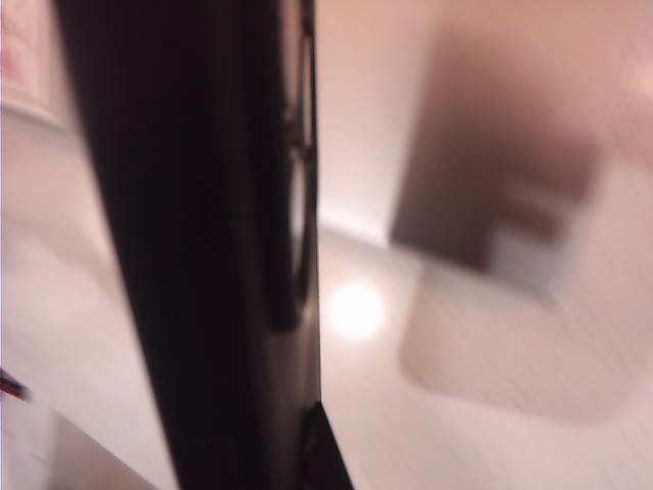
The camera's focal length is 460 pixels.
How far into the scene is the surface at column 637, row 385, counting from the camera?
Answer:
That's 5.6 inches.
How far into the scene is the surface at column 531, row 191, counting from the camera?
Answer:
That's 5.1 inches.
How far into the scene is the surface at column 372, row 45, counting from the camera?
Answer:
That's 5.5 inches.
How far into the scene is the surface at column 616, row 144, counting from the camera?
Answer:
That's 4.8 inches.
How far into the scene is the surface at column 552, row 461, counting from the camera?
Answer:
That's 6.2 inches.
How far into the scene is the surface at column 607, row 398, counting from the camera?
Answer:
That's 5.8 inches.
